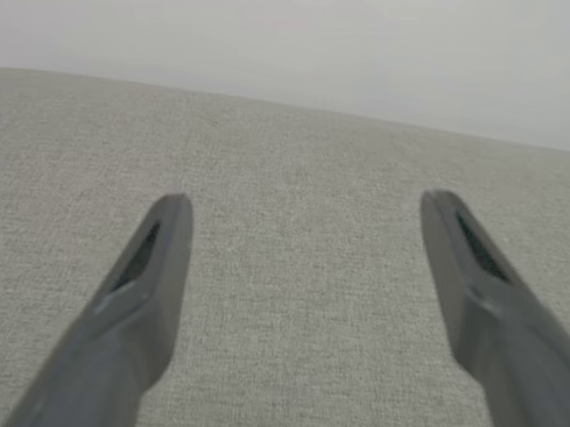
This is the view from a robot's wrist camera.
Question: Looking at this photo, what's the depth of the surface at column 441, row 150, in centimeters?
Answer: Around 39.3 cm.

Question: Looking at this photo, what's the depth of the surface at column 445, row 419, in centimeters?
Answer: Around 24.0 cm.

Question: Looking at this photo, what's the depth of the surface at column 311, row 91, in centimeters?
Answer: Around 61.5 cm.

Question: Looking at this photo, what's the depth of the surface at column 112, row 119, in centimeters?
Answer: Around 39.4 cm.

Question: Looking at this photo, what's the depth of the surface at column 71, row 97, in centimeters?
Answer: Around 41.8 cm.

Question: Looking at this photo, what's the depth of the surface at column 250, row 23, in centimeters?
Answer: Around 56.6 cm.

